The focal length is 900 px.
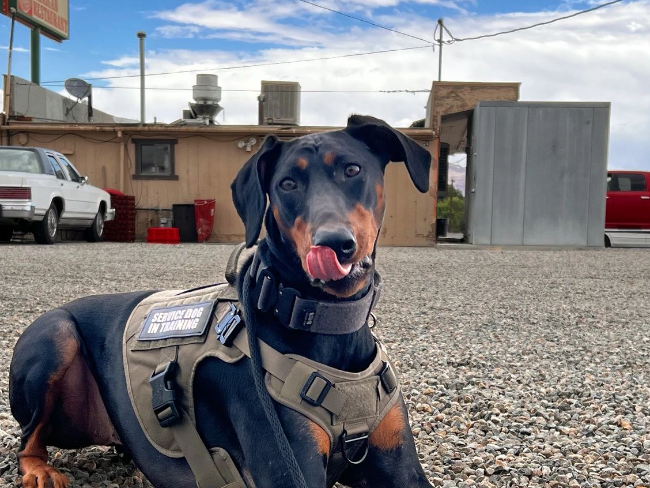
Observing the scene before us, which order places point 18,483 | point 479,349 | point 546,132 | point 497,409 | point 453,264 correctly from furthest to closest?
point 546,132 > point 453,264 > point 479,349 > point 497,409 > point 18,483

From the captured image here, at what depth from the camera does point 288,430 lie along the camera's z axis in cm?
203

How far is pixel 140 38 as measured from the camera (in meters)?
32.8

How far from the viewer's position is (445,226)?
2252 cm

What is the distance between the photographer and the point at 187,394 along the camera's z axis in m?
2.27

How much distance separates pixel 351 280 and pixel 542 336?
4.36m

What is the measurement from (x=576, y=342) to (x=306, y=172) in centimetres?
419

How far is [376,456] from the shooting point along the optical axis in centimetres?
220

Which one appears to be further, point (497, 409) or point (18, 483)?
point (497, 409)

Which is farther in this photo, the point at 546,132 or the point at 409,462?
the point at 546,132

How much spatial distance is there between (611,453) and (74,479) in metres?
1.88

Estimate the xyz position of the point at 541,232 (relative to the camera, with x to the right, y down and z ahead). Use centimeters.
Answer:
(483, -23, 2018)

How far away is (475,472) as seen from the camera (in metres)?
2.99

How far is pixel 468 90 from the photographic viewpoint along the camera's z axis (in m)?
27.2

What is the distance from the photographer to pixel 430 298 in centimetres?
849

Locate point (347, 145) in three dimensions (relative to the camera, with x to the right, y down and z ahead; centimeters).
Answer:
(6, -24, 225)

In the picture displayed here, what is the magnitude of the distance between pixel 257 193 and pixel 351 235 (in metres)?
0.35

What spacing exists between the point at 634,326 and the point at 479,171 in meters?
13.6

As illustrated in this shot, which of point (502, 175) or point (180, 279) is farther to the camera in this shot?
point (502, 175)

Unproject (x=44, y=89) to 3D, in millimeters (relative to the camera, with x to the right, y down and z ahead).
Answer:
(-6672, -3609, 22110)

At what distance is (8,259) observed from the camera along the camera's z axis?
11796 mm

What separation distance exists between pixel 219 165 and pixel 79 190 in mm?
4612

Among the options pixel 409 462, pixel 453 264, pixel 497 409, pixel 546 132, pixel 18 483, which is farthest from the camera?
pixel 546 132
